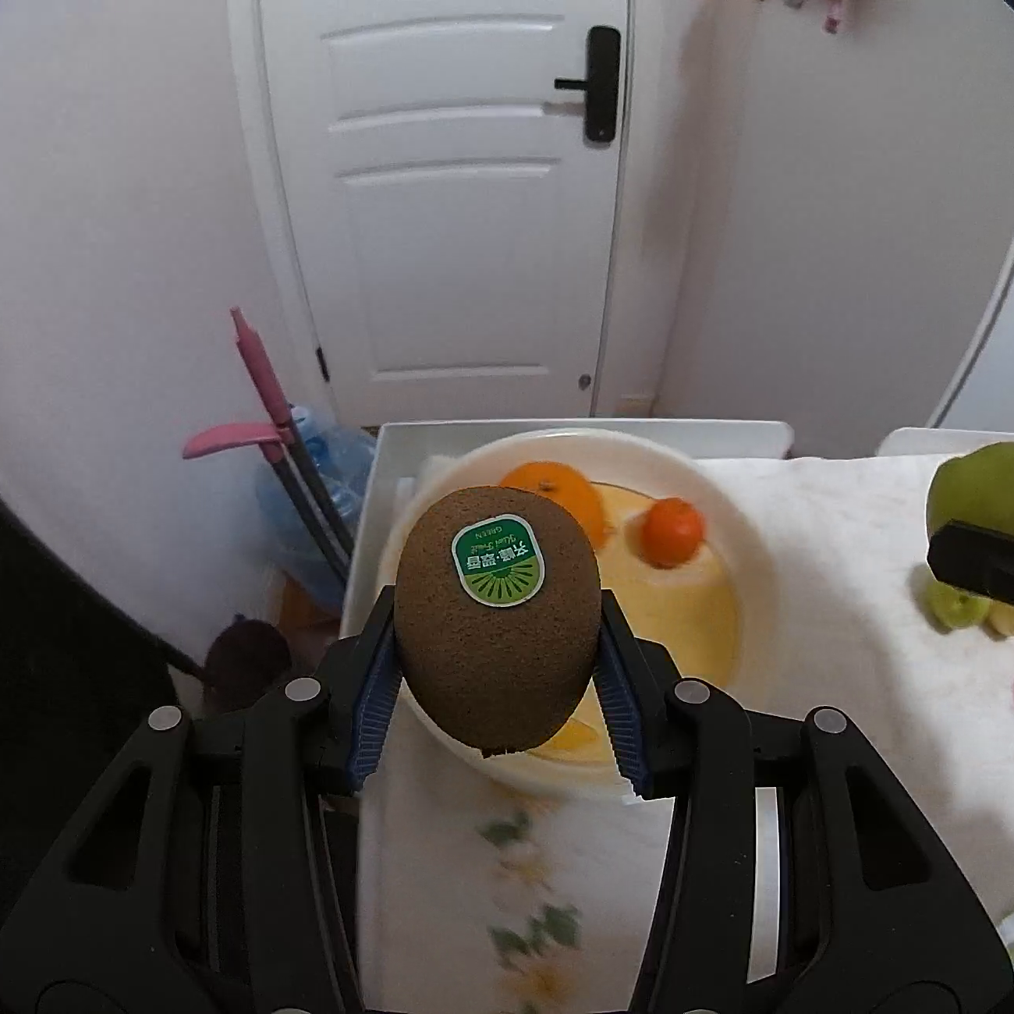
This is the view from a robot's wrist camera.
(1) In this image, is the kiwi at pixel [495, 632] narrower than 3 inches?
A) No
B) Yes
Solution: B) Yes
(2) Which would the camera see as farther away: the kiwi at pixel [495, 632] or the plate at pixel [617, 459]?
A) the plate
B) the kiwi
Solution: A) the plate
